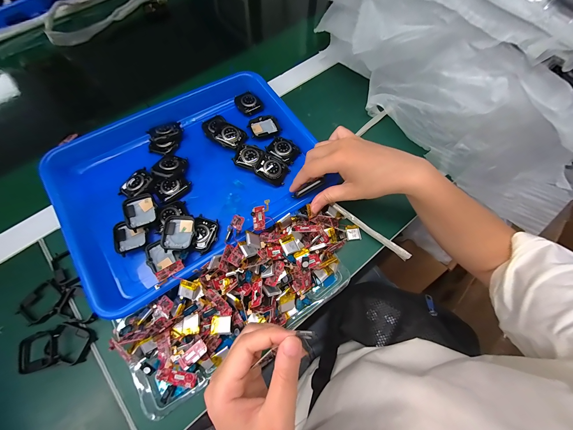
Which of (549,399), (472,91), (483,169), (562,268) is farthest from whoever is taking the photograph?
(483,169)

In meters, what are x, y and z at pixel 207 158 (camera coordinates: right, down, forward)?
(-0.112, -0.080, 0.347)

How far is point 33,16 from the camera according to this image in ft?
1.591

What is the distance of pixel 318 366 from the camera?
398 millimetres

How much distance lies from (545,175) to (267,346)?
397 millimetres

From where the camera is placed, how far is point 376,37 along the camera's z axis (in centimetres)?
31.8

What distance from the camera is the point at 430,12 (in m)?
0.286

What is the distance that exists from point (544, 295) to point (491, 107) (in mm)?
214

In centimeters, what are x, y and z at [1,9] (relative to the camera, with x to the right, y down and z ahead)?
(-53.9, -38.9, 46.1)

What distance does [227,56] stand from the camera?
6.226 feet

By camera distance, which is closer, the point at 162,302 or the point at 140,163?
the point at 162,302

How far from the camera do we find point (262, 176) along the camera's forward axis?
32.8 cm

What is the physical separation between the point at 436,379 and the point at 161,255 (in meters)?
0.316

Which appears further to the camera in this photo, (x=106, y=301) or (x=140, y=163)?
(x=140, y=163)

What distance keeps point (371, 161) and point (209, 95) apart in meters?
0.275

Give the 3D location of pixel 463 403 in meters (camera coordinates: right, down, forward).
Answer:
(0.139, 0.148, 0.191)

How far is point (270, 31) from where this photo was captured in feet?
5.262

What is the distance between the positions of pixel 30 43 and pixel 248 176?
57.1cm

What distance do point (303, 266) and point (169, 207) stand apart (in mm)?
184

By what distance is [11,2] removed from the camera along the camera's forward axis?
475 millimetres

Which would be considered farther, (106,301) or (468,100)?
(468,100)

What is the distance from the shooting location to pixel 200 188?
330 mm

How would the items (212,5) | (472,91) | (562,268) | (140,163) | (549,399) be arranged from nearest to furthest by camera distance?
(549,399) < (562,268) < (472,91) < (140,163) < (212,5)
